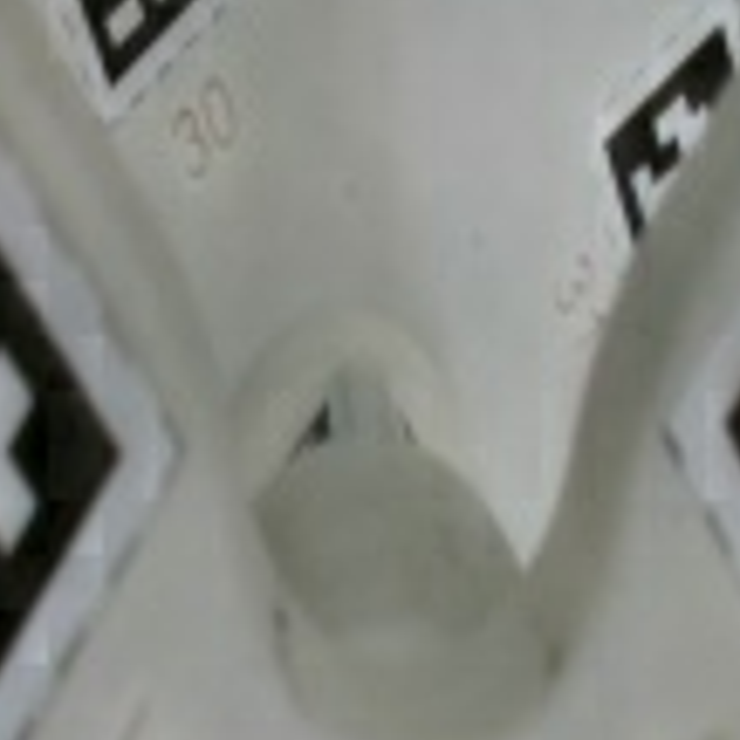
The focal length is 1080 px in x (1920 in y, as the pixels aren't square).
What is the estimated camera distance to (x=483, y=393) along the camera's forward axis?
14.5 centimetres

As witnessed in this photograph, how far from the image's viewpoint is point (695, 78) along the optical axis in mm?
142

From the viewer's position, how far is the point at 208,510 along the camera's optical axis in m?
0.057

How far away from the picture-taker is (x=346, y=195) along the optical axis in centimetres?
14.0

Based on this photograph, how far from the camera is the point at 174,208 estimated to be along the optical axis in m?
0.139

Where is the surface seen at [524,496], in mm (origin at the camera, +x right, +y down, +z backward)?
(21, 10, -146)

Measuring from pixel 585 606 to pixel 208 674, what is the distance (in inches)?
0.82

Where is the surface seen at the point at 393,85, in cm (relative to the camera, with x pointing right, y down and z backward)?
(0.3, -2.0, -13.9)

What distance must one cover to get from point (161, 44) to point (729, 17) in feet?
0.245

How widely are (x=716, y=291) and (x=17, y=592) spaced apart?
0.037m

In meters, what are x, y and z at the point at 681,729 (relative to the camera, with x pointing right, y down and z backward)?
(0.017, 0.011, -0.060)

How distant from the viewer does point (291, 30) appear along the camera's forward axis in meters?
0.150

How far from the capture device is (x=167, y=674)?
5.8 cm

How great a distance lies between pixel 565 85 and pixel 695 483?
87 millimetres

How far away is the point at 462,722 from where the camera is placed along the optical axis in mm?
63

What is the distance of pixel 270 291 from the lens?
0.464 feet
